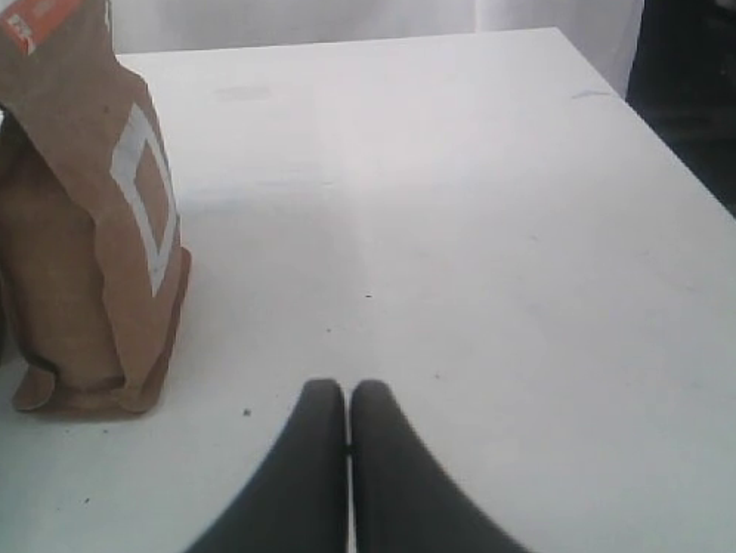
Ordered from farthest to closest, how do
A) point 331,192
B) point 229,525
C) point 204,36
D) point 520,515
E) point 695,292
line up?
point 204,36
point 331,192
point 695,292
point 520,515
point 229,525

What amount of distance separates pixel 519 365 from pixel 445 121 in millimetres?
271

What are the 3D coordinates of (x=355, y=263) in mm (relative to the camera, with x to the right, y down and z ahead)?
(-7, -7, 429)

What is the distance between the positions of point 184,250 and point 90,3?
6.58 inches

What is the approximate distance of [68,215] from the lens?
27.6 cm

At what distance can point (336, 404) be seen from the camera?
11.0 cm

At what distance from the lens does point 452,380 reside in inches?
13.98

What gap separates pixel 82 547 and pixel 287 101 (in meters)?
0.414

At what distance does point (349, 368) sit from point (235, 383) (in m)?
0.056

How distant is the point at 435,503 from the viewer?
0.084 meters

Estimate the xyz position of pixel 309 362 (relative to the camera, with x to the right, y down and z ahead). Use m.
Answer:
(-0.029, 0.043, 0.365)

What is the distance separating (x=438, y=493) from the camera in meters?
0.086

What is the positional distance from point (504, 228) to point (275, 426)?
20.3 centimetres

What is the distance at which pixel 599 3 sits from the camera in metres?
0.790

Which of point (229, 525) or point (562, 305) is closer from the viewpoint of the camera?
point (229, 525)

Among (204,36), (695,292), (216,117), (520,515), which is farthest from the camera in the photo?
(204,36)

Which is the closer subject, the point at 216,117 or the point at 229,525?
the point at 229,525

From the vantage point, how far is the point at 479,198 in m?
0.485

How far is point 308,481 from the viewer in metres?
0.086

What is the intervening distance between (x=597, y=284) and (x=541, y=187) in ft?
0.347

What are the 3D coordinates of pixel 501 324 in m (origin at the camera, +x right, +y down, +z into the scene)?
(0.070, 0.025, 0.387)

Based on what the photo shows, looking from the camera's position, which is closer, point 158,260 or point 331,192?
point 158,260

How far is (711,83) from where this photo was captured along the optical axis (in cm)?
158.4
